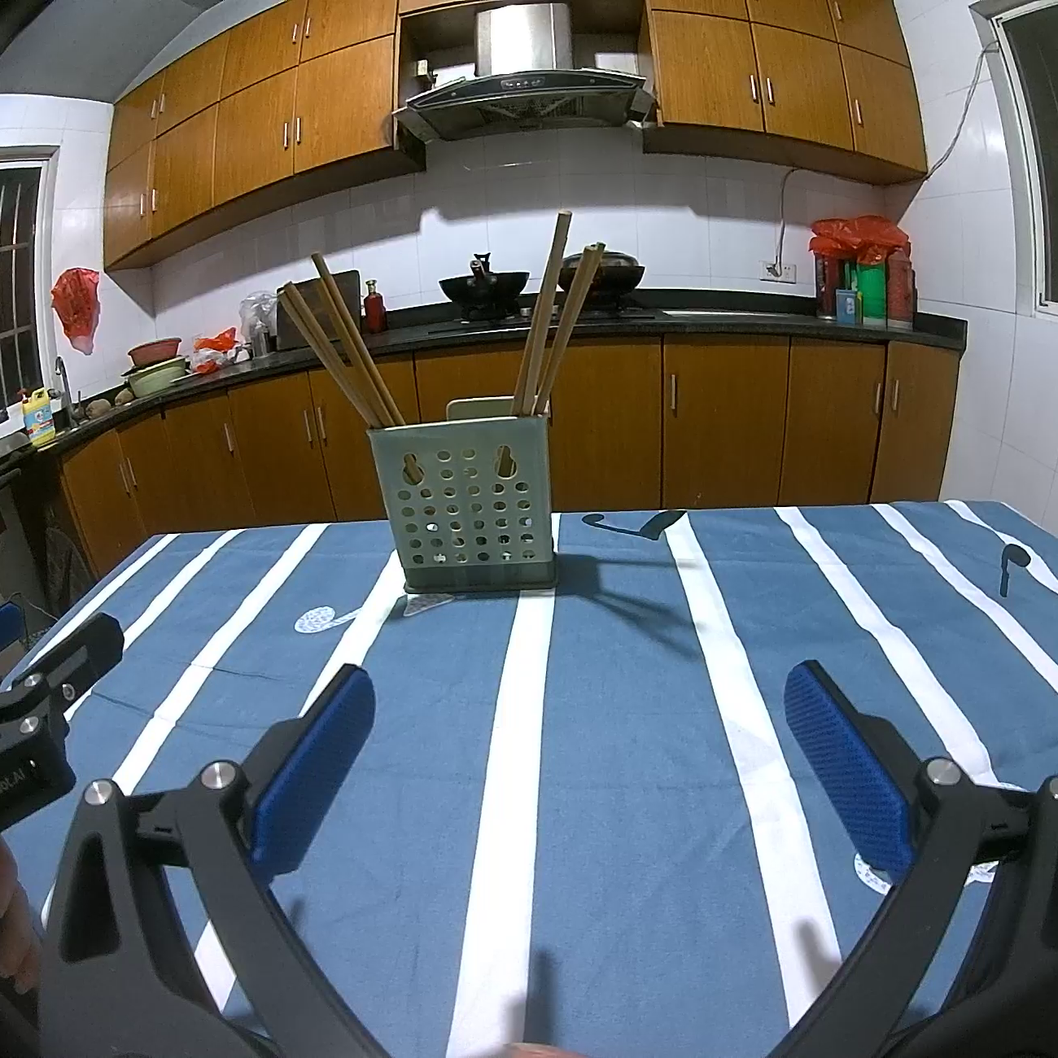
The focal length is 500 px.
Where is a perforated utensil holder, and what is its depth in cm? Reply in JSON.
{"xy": [464, 487], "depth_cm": 36.4}
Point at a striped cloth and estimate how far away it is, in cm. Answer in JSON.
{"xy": [582, 835], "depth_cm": 20.8}
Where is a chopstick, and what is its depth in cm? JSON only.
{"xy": [545, 387], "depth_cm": 33.3}
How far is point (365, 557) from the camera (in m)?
0.459
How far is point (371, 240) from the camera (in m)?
1.726
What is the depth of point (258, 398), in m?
1.447
